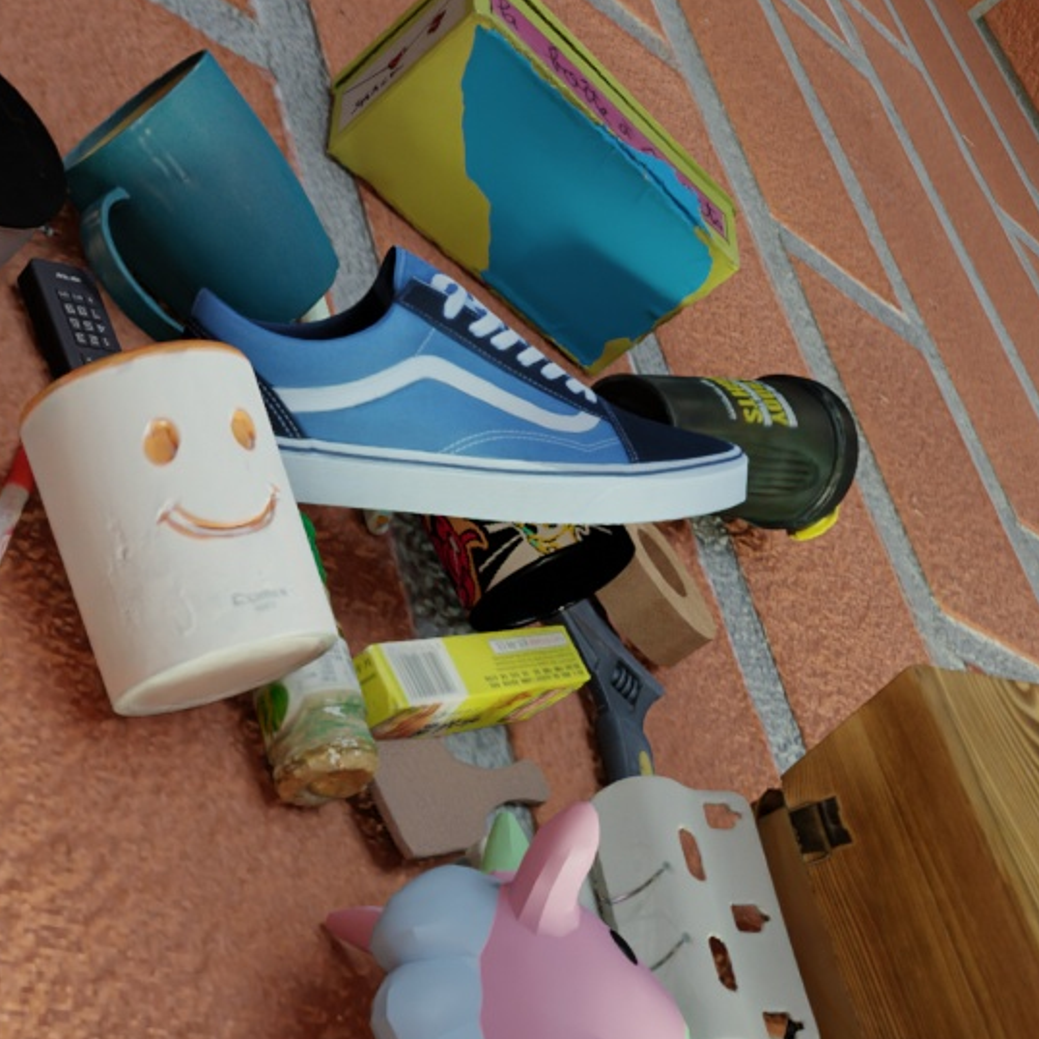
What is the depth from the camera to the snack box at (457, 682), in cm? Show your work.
Opposite edges: (363, 694), (588, 669)
Physical size across the line of sight ≈ 9.4 cm
Apparent size = sqrt((588 - 363)^2 + (694 - 669)^2) = 226 px
Focal length ≈ 1770 px
Depth = focal length * physical size / apparent size = 1770 * 9.4 / 226 = 73.6 cm
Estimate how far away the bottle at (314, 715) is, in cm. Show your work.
Opposite edges: (304, 664), (342, 801)
Physical size across the line of sight ≈ 5.3 cm
Apparent size = sqrt((342 - 304)^2 + (801 - 664)^2) = 142 px
Depth = focal length * physical size / apparent size = 1770 * 5.3 / 142 = 66.1 cm
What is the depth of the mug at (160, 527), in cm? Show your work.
Opposite edges: (118, 353), (233, 695)
Physical size across the line of sight ≈ 12.3 cm
Apparent size = sqrt((233 - 118)^2 + (695 - 353)^2) = 361 px
Depth = focal length * physical size / apparent size = 1770 * 12.3 / 361 = 60.3 cm
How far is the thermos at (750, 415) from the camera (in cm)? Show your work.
Opposite edges: (593, 389), (858, 460)
Physical size across the line of sight ≈ 16.0 cm
Apparent size = sqrt((858 - 593)^2 + (460 - 389)^2) = 274 px
Depth = focal length * physical size / apparent size = 1770 * 16.0 / 274 = 103.4 cm
